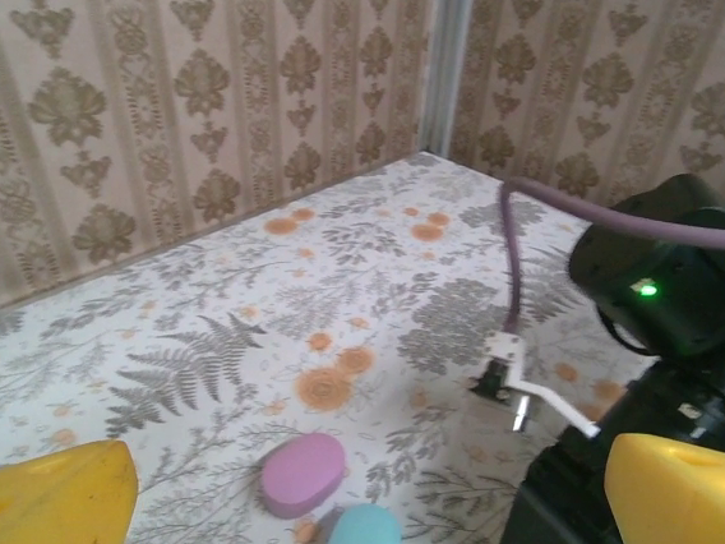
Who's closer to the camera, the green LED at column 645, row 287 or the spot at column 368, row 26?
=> The green LED at column 645, row 287
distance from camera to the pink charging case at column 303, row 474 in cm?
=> Approximately 31.8 cm
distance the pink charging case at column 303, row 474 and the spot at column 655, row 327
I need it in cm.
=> Approximately 22.2 cm
